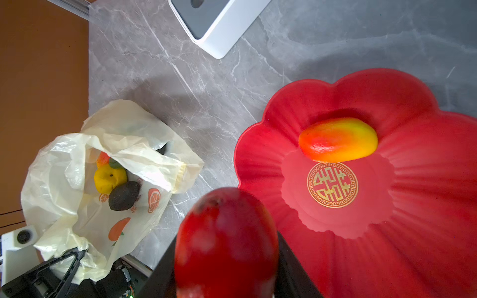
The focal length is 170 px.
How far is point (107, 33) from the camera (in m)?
0.503
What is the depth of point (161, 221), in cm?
40.2
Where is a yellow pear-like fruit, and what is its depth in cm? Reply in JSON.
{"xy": [110, 177], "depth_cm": 43.0}
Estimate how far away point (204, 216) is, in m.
0.068
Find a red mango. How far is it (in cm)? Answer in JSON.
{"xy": [226, 242], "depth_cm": 6.2}
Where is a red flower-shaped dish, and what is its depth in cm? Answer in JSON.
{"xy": [418, 211], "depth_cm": 17.9}
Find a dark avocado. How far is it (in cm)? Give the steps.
Pixel: (123, 196)
Edges: (111, 192), (137, 198)
Size in the image = √((137 − 111)² + (198 − 192)²) = 27 px
True size ≈ 6.3 cm
Distance = focal length × true size / size in the image = 170 × 6.3 / 27 = 39.7 cm
